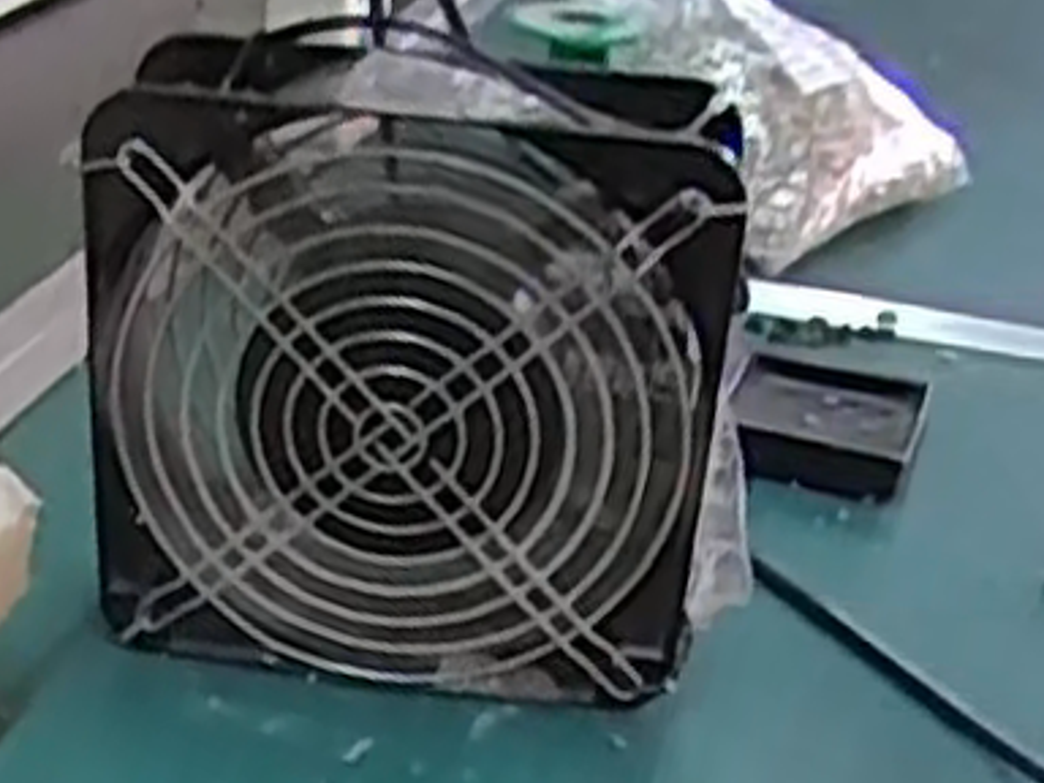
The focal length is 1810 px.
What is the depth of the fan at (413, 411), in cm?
45.6
